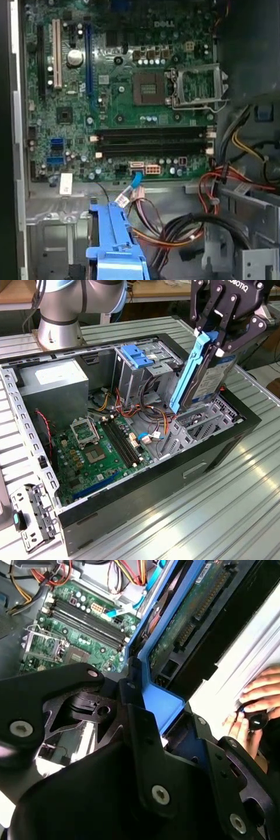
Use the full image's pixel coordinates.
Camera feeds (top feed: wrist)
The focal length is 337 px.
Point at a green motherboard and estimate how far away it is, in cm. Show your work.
Location: (126, 96)
Edge pixels: (121, 11), (125, 179)
Apparent span = √((125 − 121)² + (179 − 11)²) = 168 px
True span ≈ 21.7 cm
Depth = focal length × true span ÷ apparent span = 337 × 21.7 ÷ 168 = 43.5 cm
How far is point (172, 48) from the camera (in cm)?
43.3
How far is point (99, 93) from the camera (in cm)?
43.5
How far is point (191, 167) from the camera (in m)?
0.44
